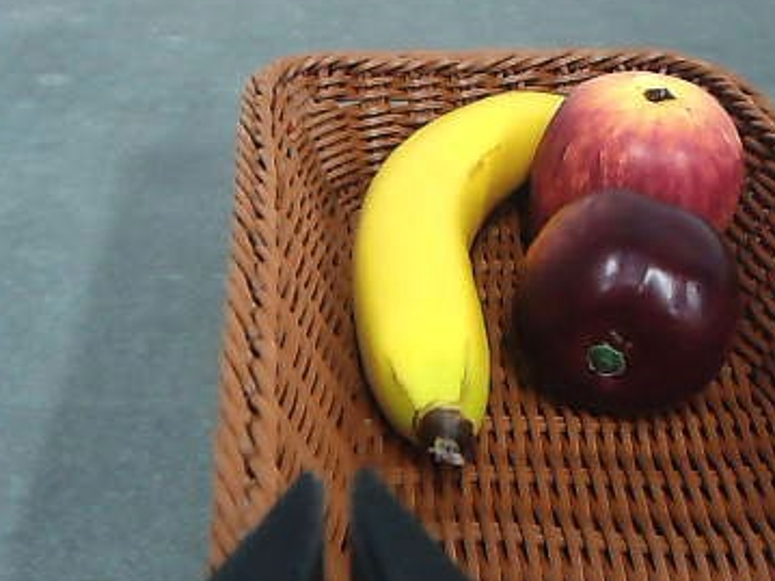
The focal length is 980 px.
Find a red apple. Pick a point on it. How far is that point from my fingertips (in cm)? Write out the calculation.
Where the fingertips would meet: pixel (346, 500), depth ≈ 12.3 cm
Red apple: pixel (635, 143), depth ≈ 31.6 cm
Forward = object depth - fingertip depth = 31.6 - 12.3 = 19.3 cm
Right of the fingertips ≈ 9.5 cm
Down from the fingertips ≈ -6.9 cm
Distance = √(forward² + right² + down²) = √(19.3² + 9.5² + (-6.9)²) = 22.6 cm
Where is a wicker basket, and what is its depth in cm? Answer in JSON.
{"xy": [281, 288], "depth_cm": 26.2}
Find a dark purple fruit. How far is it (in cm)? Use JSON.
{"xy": [627, 296], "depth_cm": 26.9}
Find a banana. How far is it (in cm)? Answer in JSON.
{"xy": [419, 266], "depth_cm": 29.0}
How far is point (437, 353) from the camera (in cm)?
26.0
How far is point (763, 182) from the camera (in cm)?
33.8
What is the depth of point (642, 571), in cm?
24.8
